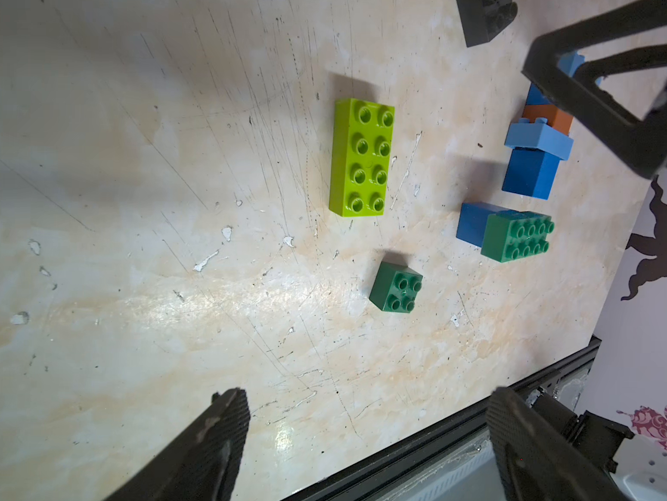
Looking at the small dark green brick at pixel (395,288) and the lime oblong brick at pixel (361,158), what sits nearer the lens is the lime oblong brick.
Looking at the surface at (556,134) and the green oblong brick at pixel (515,236), what sits nearer the lens is the green oblong brick at pixel (515,236).
Looking at the surface at (159,439) and the surface at (575,49), what sits nearer the lens is the surface at (575,49).
Looking at the surface at (525,334) and the surface at (94,90), what sits nearer the lens is the surface at (94,90).
Looking at the surface at (375,337) and the surface at (593,277), what sits nearer the lens is the surface at (375,337).
The surface at (159,439) and the green oblong brick at pixel (515,236) are 26.4 centimetres apart.
